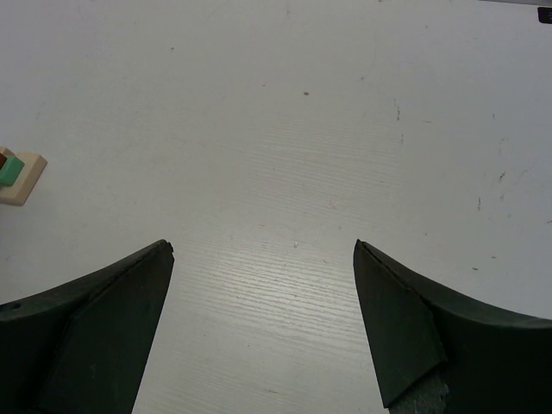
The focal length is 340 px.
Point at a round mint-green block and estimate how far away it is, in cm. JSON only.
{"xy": [12, 167], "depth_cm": 36.8}
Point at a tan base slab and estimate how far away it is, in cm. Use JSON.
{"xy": [14, 194], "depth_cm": 36.6}
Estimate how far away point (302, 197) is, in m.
0.352
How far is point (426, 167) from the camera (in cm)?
35.6
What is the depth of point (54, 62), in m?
0.476
